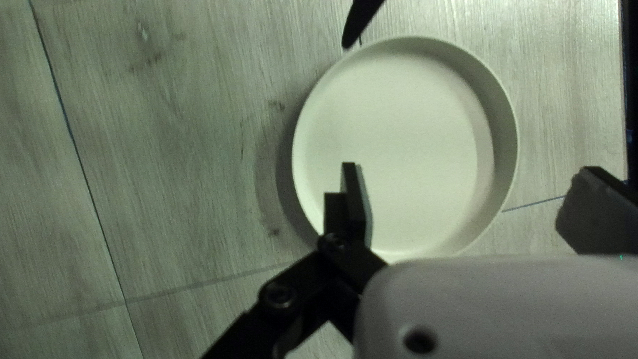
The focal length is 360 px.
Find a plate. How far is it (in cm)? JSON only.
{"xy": [406, 114], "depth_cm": 40.1}
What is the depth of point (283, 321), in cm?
9.1
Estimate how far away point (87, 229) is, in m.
0.387
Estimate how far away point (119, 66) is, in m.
0.364
